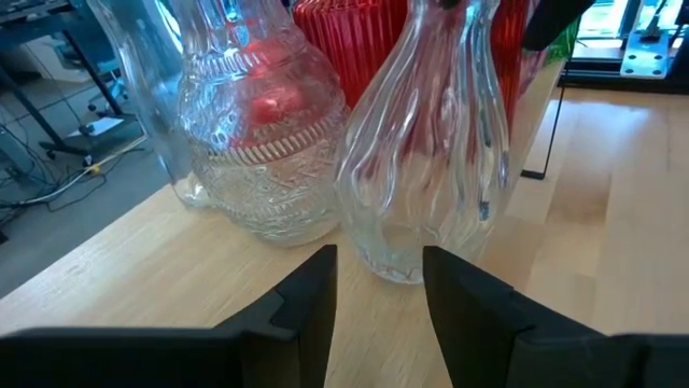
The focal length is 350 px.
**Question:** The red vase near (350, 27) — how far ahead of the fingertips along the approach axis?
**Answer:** around 7.7 centimetres

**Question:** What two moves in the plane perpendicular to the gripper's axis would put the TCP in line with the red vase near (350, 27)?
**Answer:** 0.9 centimetres left, 7.4 centimetres up

